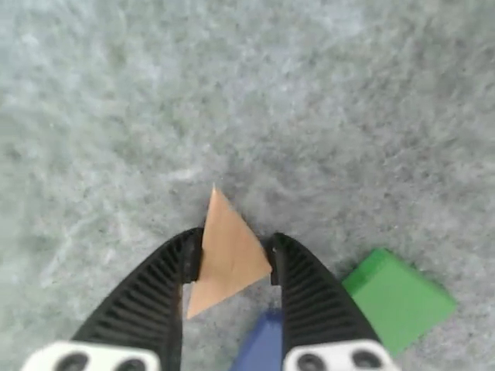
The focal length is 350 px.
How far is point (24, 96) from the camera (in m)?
0.100
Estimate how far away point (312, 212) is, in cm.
11.9
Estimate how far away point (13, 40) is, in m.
0.095
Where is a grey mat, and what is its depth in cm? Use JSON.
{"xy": [232, 93], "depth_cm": 10.4}
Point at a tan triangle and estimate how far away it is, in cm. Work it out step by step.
Pixel: (224, 267)
Opposite edges: (202, 253), (271, 266)
Apparent size = sqrt((271 - 202)**2 + (266 - 253)**2) = 70 px
Physical size ~ 2.3 cm
Depth = focal length * physical size / apparent size = 350 * 2.3 / 70 = 11.5 cm
